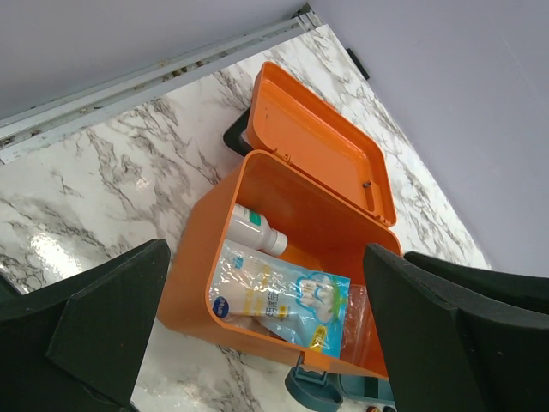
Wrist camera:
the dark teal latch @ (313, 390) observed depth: 255 millimeters.
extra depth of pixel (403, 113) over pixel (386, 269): 632 millimeters.
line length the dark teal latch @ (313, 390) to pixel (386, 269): 182 millimeters.
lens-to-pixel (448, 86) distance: 670 millimeters.
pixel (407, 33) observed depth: 657 millimeters.
